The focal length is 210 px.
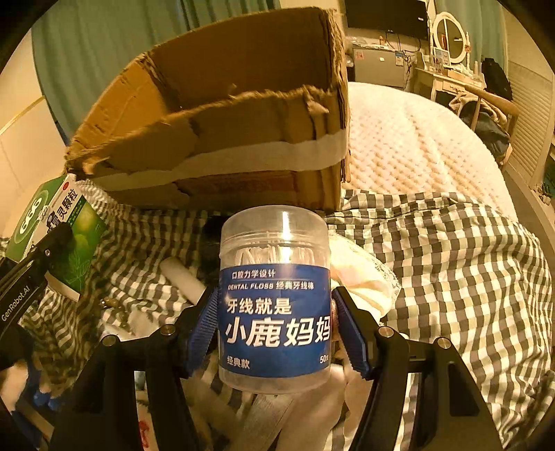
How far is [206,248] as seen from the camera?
0.611 ft

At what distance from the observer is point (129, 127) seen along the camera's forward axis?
0.702 ft

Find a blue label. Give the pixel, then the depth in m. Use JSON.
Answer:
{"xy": [276, 298], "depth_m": 0.084}

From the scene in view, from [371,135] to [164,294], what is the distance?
0.302 meters

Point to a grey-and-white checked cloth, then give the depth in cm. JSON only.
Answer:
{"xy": [451, 264], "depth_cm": 14.0}

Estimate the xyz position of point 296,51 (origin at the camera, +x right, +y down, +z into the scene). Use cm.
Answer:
(2.6, -24.4, 21.0)

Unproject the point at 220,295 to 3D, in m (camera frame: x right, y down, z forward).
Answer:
(-0.027, 0.030, 0.098)

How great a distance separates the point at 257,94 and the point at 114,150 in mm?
109

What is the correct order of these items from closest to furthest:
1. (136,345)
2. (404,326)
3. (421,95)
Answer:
(136,345), (404,326), (421,95)

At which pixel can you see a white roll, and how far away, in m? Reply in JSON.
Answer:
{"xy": [184, 278], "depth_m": 0.194}

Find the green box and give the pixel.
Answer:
[85, 238]

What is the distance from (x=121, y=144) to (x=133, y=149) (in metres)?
0.010

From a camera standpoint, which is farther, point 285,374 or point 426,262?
point 426,262

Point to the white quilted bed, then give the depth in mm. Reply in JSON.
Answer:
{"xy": [399, 139], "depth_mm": 217}

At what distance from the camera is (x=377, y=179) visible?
215mm

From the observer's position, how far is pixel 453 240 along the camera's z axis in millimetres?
138

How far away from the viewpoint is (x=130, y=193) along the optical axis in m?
0.184

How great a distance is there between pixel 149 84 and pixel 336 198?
31.9 cm

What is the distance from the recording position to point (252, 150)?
0.407ft

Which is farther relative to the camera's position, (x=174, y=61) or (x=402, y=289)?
(x=174, y=61)

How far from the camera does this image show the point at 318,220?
10.9 cm

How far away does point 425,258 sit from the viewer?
0.151 meters
